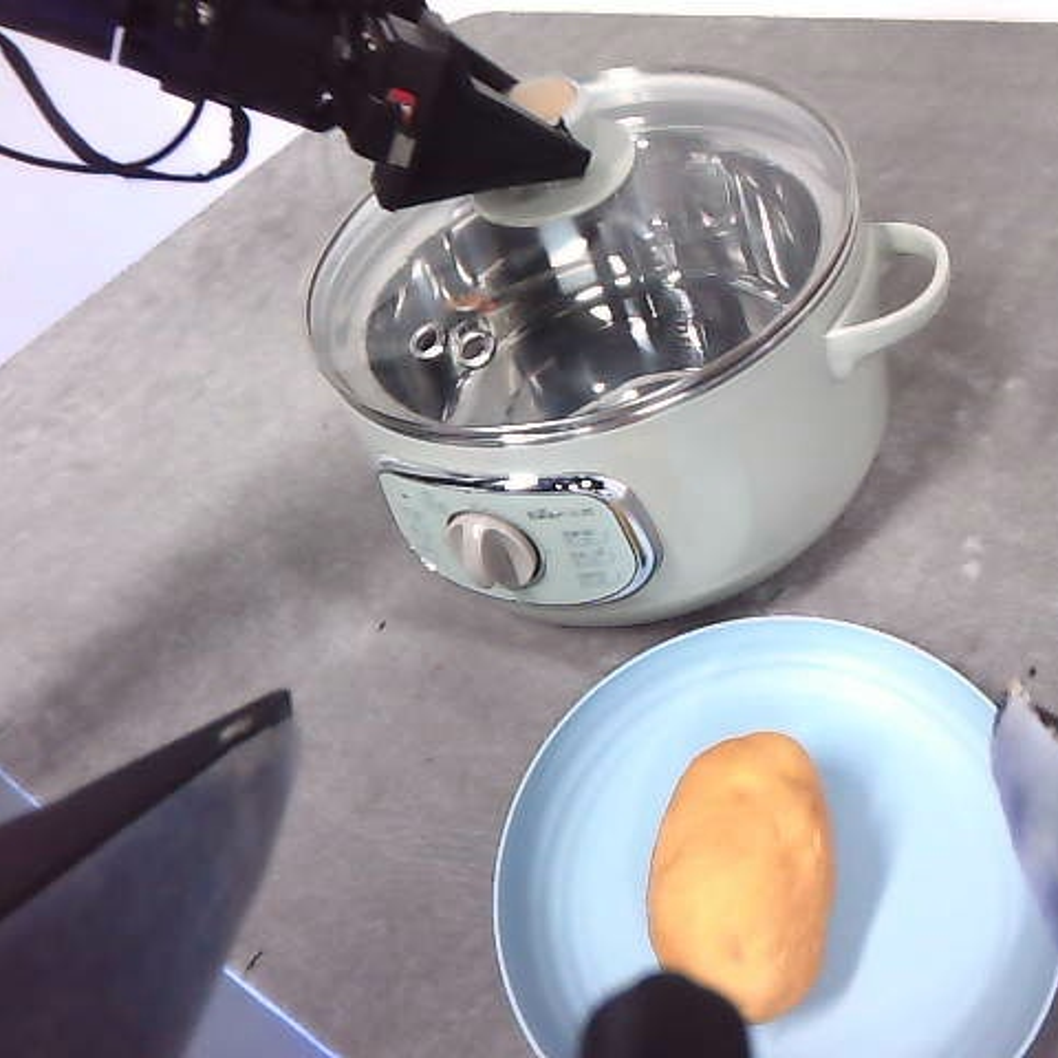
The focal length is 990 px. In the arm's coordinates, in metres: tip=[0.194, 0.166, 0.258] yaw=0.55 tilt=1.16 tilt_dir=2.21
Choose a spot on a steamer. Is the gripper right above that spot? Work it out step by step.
Steamer: pixel (721, 508)
Where the gripper would land: below the picture
Offset right in the picture ≈ -0.003 m
Offset up in the picture ≈ 0.204 m
Picture right, in the arm's axes = (cos(yaw), sin(yaw)) = (cos(0.55), sin(0.55)) = (0.853, 0.523)
Picture up, in the arm's axes = (-sin(yaw), cos(yaw)) = (-0.523, 0.853)
Move = offset right × picture right + offset up × picture up = -0.003 × (0.853, 0.523) + 0.204 × (-0.523, 0.853) = (-0.109, 0.172) m
Target = tip + move = (0.194, 0.166) + (-0.109, 0.172) = (0.085, 0.338) m
Distance to move = √((-0.109)² + 0.172²) = 0.204 m
Lined up (within 0.02 m)? 0.204 ≥ 0.02, so no
